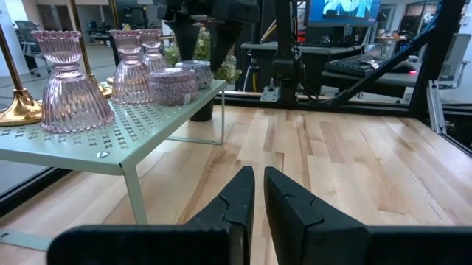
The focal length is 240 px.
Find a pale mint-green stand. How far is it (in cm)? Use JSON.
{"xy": [105, 150], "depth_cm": 20.1}
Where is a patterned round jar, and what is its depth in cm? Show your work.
Pixel: (172, 81)
Endpoints: (151, 88), (196, 85)
Apparent size = √((196 - 151)² + (88 - 85)²) = 45 px
Real size ≈ 6.1 cm
Depth = focal length · real size / apparent size = 240 · 6.1 / 45 = 32.5 cm
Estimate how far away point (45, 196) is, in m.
0.354
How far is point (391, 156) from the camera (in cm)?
46.7
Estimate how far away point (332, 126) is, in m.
0.592
